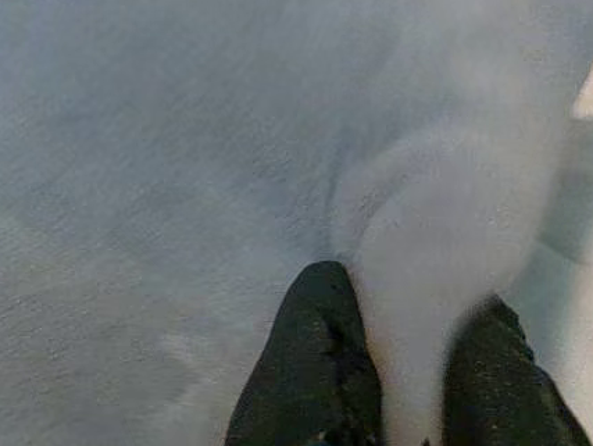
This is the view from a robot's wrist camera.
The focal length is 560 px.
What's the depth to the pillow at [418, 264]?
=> 0.077 m.
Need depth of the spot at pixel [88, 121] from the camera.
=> 0.113 m.
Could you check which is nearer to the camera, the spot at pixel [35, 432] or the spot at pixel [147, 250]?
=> The spot at pixel [35, 432].
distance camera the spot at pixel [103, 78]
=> 0.115 m.
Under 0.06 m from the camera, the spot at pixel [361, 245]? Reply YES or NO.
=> NO.
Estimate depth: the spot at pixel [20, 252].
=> 0.100 m.
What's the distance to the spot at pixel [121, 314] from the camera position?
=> 0.096 m.
